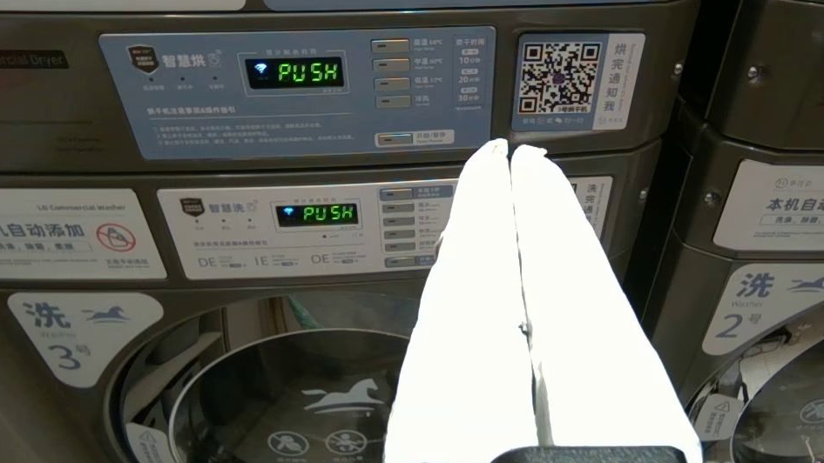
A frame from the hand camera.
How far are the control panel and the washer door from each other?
17.1 inches

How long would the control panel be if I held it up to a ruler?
11.1 inches

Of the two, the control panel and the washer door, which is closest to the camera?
the control panel

